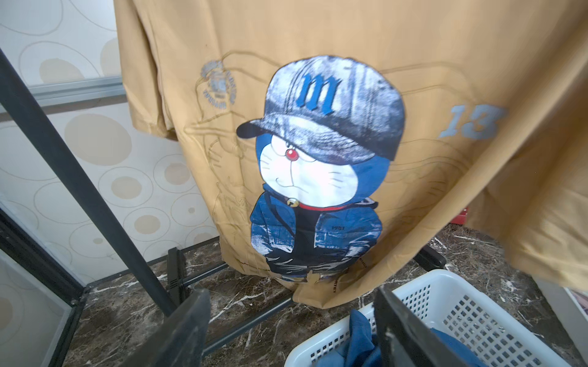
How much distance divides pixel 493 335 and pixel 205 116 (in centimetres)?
52.5

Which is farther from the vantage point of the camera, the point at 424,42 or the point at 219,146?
the point at 219,146

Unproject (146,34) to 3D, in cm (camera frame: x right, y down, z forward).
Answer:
(-14.0, -13.5, 19.8)

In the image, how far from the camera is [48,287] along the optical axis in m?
0.484

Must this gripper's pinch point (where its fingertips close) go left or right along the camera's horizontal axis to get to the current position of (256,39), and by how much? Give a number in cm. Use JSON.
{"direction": "left", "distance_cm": 3.3}

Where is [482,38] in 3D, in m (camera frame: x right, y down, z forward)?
(0.145, -0.103, 0.156)

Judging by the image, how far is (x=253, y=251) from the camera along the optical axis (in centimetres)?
35.0

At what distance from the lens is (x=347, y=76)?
0.625ft

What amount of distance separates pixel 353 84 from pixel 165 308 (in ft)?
1.500

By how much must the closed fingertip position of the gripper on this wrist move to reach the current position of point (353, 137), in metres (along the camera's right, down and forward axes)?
(0.065, -0.096, 0.123)

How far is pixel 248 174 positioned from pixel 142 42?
165mm

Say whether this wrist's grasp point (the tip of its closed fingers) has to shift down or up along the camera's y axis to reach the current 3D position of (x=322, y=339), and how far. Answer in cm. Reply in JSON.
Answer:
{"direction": "down", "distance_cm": 16.9}

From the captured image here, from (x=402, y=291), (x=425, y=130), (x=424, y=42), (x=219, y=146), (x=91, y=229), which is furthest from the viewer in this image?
(x=91, y=229)

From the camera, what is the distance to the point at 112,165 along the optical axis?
0.458 meters

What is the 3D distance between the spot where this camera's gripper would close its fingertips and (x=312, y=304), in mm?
338

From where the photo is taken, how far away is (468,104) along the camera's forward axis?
0.182 meters

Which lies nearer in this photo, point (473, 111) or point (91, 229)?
point (473, 111)

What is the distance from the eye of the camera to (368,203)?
0.874 ft

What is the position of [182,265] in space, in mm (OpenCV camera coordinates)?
(-285, 201, 537)

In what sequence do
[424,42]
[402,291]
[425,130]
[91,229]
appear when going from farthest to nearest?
[91,229] > [402,291] > [425,130] > [424,42]

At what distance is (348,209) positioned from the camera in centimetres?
27.4

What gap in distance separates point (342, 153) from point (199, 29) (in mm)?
181

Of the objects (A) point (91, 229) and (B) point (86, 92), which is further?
(A) point (91, 229)

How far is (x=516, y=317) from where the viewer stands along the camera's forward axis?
410 millimetres

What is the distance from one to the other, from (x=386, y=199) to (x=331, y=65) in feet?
0.535

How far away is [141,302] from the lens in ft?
1.578

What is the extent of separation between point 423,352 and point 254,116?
220 mm
